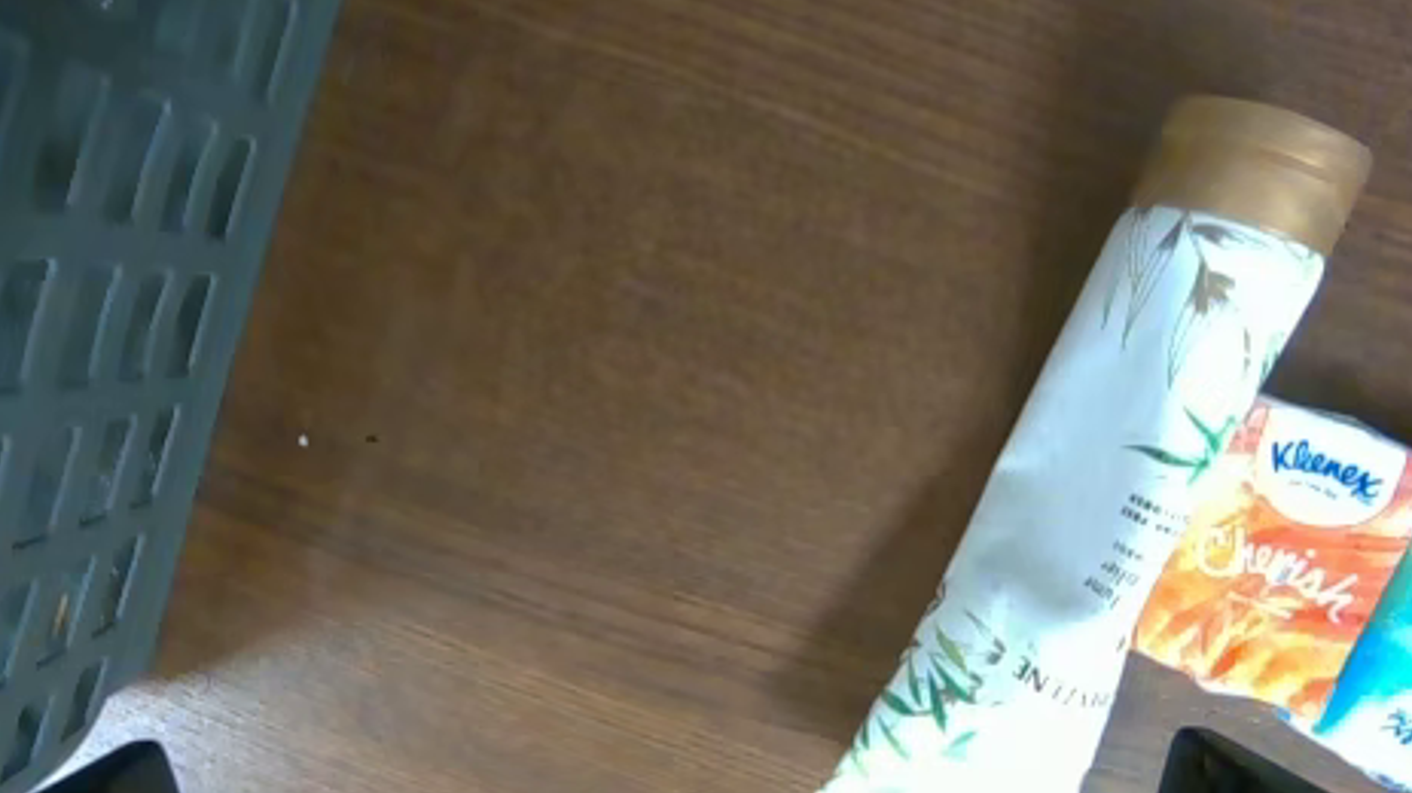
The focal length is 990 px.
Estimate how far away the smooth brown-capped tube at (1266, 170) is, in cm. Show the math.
Physical span ~ 4.7 cm
Endpoints: (1157, 143), (1358, 194)
Span in the image = sqrt((1358 - 1157)**2 + (194 - 143)**2) = 207 px
Distance = focal length * physical span / span in the image = 990 * 4.7 / 207 = 22.5 cm
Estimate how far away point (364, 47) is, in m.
0.30
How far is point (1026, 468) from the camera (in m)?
0.26
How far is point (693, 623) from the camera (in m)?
0.30
